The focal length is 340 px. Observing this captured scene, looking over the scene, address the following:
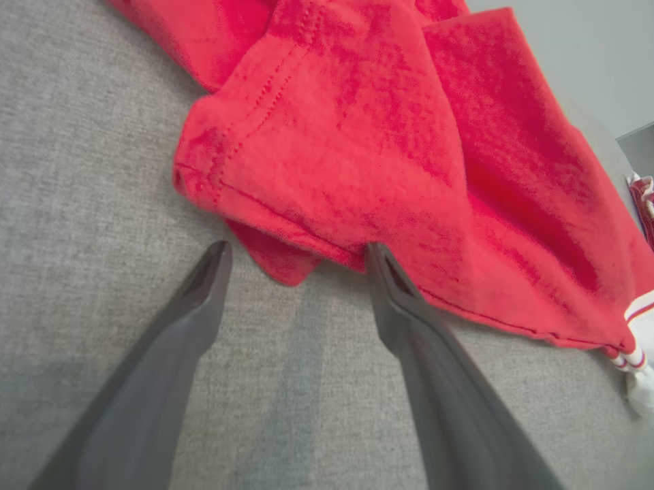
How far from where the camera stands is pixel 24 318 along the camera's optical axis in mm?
71

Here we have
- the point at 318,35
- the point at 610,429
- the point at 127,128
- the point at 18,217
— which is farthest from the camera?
the point at 610,429

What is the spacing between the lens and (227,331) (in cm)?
9.9

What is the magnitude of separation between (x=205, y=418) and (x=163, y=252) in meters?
0.049

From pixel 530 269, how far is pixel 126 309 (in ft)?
0.577

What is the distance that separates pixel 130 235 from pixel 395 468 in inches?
4.69

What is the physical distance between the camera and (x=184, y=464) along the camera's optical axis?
0.085 meters

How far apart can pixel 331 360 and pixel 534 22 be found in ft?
2.791

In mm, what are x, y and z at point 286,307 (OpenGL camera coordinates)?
(-14, -21, -113)

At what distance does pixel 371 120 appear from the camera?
121 mm

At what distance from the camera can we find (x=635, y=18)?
0.680 m

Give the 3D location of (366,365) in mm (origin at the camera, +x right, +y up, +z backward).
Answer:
(14, -44, -126)

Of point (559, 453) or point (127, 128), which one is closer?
point (127, 128)

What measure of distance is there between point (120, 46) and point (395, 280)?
117 millimetres

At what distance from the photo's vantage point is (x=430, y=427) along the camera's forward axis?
0.226 ft

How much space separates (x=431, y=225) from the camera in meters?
0.123

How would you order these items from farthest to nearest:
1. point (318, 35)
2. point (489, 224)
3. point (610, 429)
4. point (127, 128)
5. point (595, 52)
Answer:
point (595, 52)
point (610, 429)
point (489, 224)
point (318, 35)
point (127, 128)

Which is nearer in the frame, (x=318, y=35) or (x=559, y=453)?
(x=318, y=35)

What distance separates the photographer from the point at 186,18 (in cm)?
10.3

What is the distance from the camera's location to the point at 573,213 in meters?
0.168

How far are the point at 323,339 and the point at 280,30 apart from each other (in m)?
0.112

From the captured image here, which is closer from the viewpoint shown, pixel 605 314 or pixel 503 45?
pixel 503 45

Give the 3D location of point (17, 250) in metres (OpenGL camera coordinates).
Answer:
(-0.077, -0.001, -0.073)
